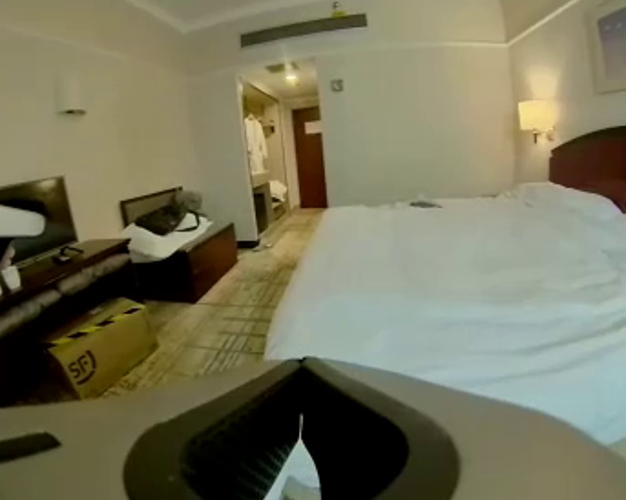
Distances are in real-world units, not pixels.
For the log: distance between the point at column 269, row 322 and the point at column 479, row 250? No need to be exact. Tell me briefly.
Around 1.4 meters, point to point.

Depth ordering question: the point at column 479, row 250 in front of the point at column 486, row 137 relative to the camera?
yes

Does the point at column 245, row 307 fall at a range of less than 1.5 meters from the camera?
no

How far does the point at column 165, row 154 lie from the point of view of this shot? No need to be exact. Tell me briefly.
Looks like 2.6 meters.

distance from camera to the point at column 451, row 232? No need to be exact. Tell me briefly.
1.4 meters, roughly.

